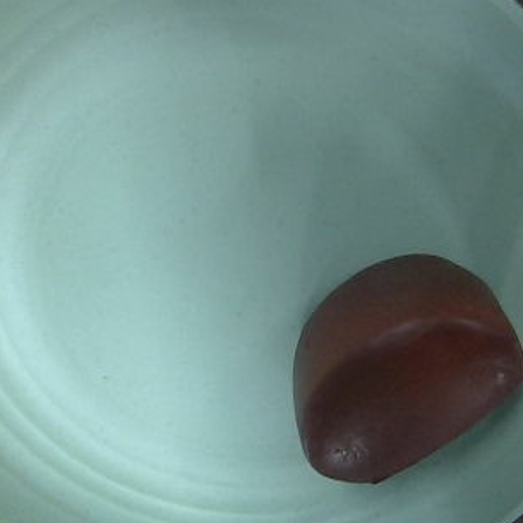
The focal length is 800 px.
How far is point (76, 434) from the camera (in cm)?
24.3
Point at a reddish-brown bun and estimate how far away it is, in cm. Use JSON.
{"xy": [408, 369], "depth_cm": 19.3}
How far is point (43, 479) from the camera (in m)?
0.24
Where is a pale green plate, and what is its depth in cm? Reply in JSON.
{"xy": [23, 218], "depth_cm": 21.4}
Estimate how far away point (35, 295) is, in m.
0.22
